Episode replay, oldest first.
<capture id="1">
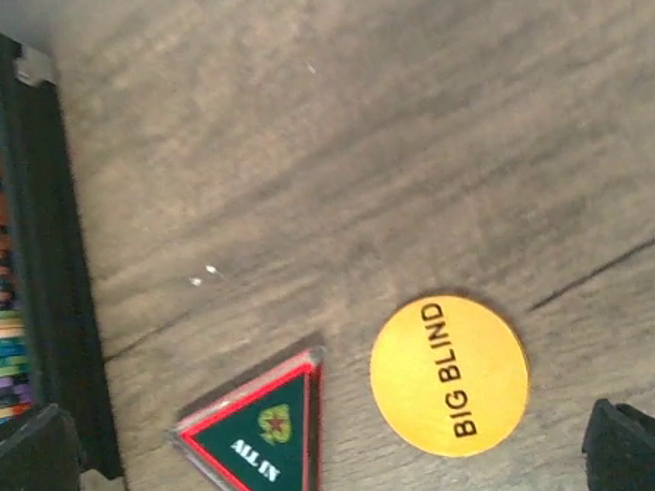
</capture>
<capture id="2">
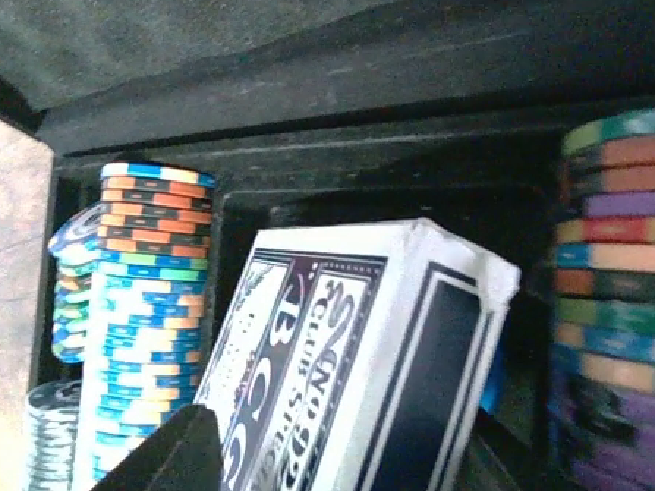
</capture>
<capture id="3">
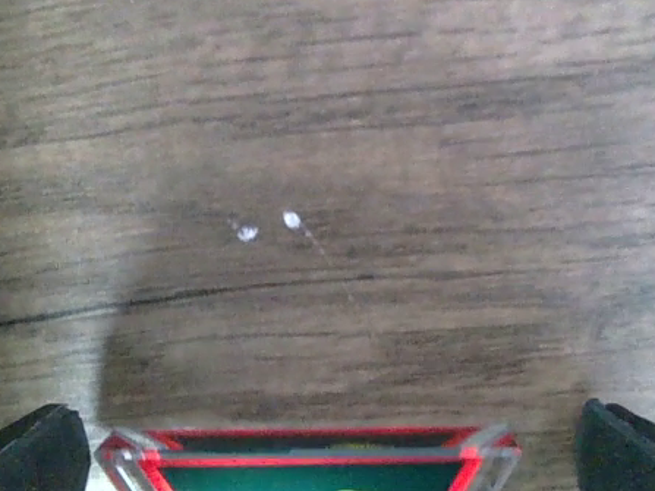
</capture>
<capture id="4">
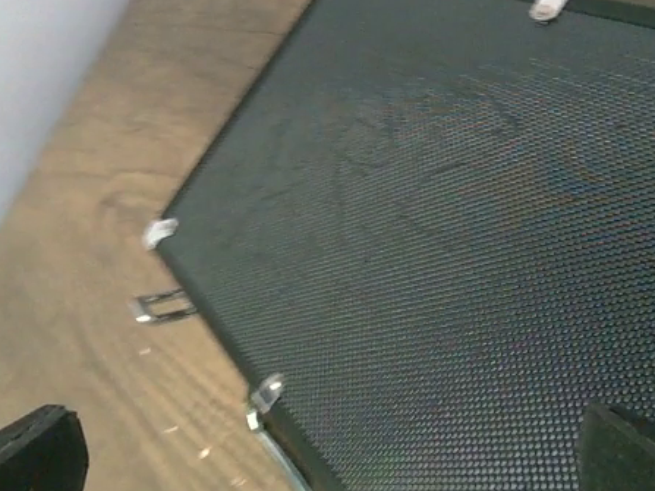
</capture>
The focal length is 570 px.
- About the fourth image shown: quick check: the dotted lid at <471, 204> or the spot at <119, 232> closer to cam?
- The dotted lid at <471, 204>, I think.
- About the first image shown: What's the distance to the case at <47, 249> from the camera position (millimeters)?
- Maybe 224 millimetres.
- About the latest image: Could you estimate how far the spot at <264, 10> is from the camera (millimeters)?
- That's 478 millimetres.
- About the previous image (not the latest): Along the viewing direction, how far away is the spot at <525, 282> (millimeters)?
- About 96 millimetres.
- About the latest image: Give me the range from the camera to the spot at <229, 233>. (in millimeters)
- I'd estimate 291 millimetres.
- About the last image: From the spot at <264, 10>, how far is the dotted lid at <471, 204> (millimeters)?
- Around 343 millimetres.
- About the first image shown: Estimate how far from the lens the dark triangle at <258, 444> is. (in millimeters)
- Around 194 millimetres.
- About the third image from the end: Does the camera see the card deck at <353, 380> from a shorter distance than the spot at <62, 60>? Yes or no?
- Yes.
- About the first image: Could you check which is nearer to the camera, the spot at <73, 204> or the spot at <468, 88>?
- Should be the spot at <468, 88>.
